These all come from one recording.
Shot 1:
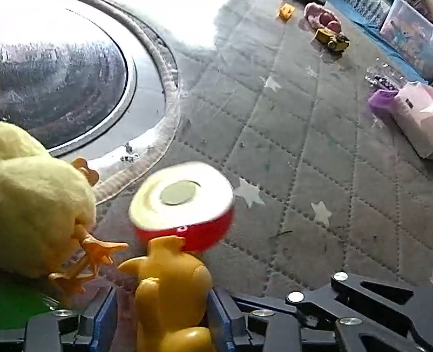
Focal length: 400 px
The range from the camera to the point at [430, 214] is 35.5 cm.
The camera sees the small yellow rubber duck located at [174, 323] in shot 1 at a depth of 14.2 cm.
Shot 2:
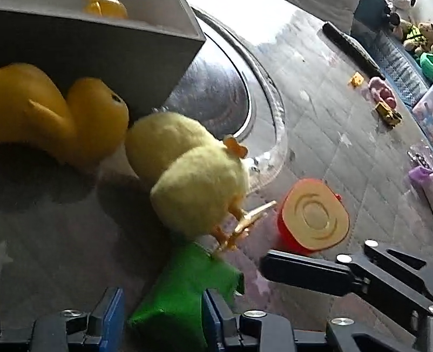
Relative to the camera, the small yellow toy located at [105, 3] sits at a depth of 27.6 cm.
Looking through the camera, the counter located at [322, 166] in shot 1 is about 32.7 cm away.
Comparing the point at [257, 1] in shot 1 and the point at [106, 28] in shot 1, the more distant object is the point at [257, 1] in shot 1.
